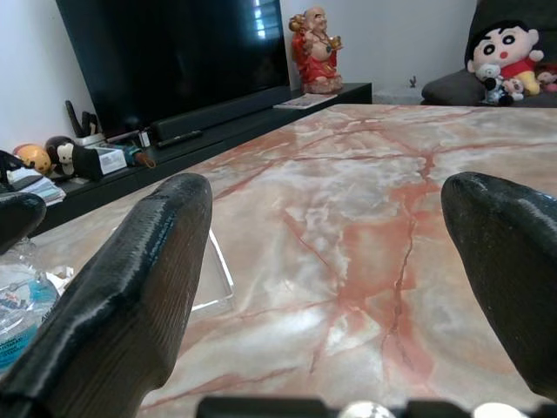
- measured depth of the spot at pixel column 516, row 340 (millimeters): 74
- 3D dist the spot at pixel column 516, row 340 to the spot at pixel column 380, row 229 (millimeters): 260
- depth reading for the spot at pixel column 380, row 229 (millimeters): 330
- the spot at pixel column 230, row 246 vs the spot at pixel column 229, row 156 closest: spot at pixel column 230, row 246
